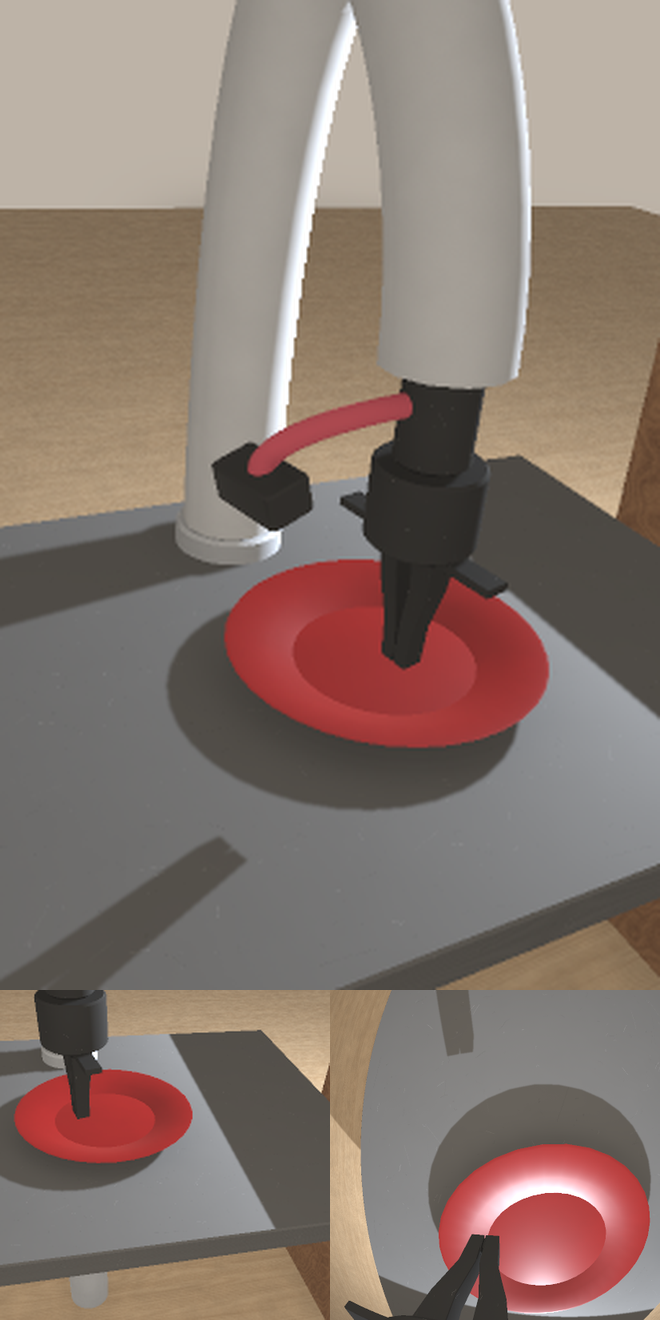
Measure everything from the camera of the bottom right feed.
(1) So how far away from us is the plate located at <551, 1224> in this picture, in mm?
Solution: About 190 millimeters from the camera.
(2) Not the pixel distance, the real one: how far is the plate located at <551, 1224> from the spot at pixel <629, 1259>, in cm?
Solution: My estimate is 11.5 centimeters.
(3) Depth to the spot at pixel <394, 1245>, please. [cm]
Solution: It's 22.8 centimeters away.
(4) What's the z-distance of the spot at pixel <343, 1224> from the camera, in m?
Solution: That's 1.077 meters.
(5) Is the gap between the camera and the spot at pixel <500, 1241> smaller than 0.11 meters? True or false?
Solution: False
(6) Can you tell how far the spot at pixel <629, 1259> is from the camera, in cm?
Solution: It's about 18.0 centimeters away.
